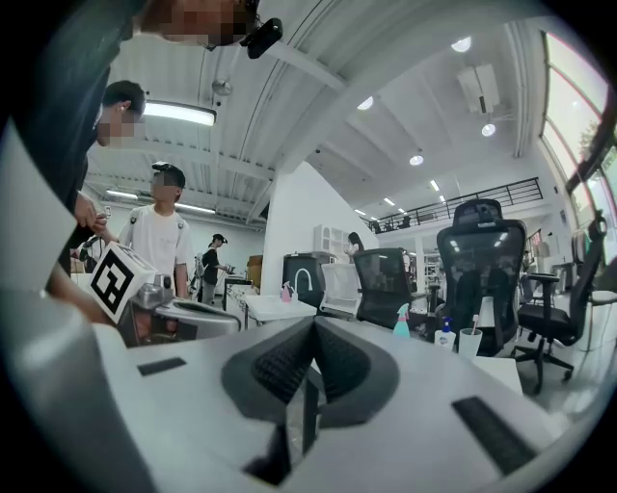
- distance camera to pixel x=293, y=314 (m): 1.05
- closer to camera (pixel x=260, y=148 vs the spray bottle at x=402, y=323): spray bottle at x=402, y=323
- pixel x=398, y=241 or pixel x=258, y=276 farther away: pixel x=398, y=241
- camera depth of pixel x=390, y=280 (m): 0.97
- pixel x=355, y=176 vs pixel x=428, y=144 closest: pixel x=428, y=144
